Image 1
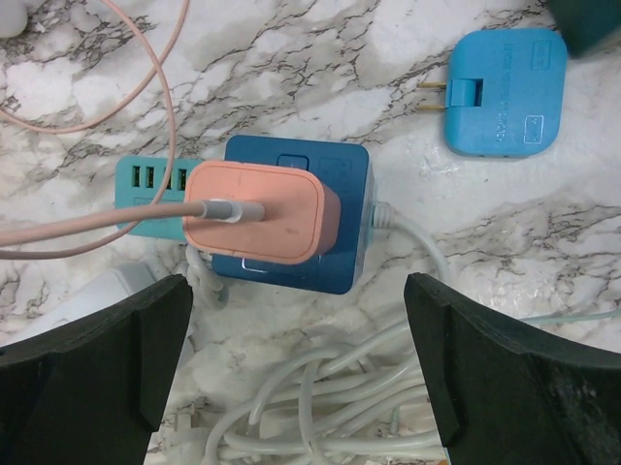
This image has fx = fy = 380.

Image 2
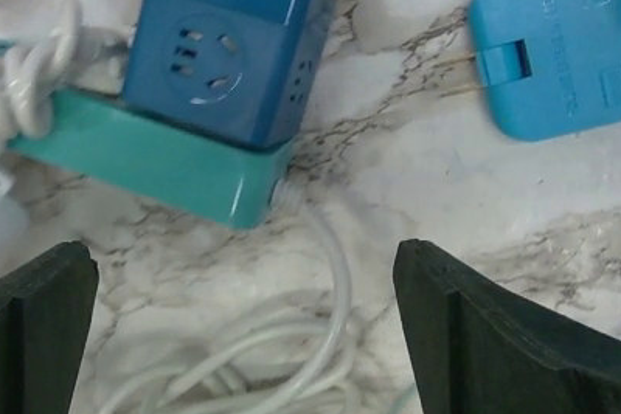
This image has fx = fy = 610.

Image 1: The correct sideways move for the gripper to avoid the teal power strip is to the right.
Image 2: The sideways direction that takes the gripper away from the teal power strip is right.
